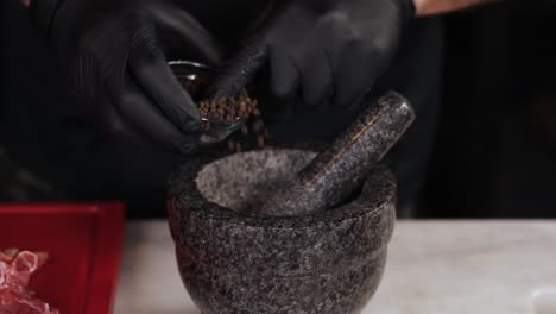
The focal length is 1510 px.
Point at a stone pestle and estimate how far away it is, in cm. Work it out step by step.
Location: (345, 159)
Edges: (280, 215), (409, 104)
Span in the image = √((409 − 280)² + (215 − 104)²) = 170 px
Physical span ≈ 11.0 cm
Distance from the camera = focal length × physical span ÷ span in the image = 1510 × 11.0 ÷ 170 = 97.7 cm
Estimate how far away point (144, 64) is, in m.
0.964
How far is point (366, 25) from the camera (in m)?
1.021
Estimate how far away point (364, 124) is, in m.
0.970
